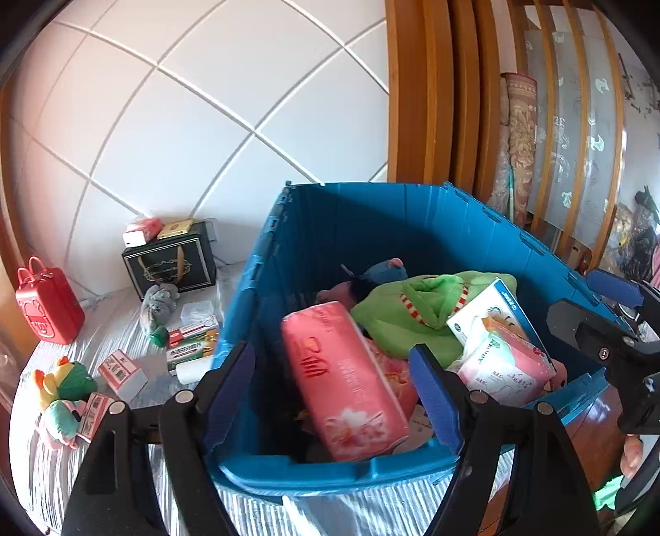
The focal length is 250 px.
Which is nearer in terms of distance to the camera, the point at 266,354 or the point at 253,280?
the point at 266,354

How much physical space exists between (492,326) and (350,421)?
138mm

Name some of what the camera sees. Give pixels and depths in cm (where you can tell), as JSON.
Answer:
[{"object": "blue crate", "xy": [487, 231], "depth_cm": 39.9}, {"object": "pink pad pack", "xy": [507, 371], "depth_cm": 15.3}, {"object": "red mini suitcase", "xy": [47, 304]}, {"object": "black gift bag", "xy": [169, 264], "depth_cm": 64.4}, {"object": "green-yellow plush", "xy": [62, 384]}, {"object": "grey mouse toy", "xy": [159, 300], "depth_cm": 58.3}]

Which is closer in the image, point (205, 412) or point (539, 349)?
point (205, 412)

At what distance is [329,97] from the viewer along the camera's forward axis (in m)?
0.655

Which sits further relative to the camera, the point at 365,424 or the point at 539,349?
the point at 539,349

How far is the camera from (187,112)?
543 mm

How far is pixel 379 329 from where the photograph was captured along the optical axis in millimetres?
261

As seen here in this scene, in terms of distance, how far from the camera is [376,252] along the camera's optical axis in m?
0.641

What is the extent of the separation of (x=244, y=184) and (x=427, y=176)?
60.7 centimetres

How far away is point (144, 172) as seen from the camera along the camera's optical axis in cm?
58.4

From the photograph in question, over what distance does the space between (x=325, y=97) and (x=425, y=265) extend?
603 millimetres

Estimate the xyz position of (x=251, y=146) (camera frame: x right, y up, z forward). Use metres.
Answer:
(-0.237, 0.404, 0.673)

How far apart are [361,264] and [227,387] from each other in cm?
58.9

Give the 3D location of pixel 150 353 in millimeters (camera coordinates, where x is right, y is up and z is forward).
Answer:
(-444, -186, 496)

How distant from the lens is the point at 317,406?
14.2 centimetres

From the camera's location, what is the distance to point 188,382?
1.400ft

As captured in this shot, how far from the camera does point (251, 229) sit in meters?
0.813
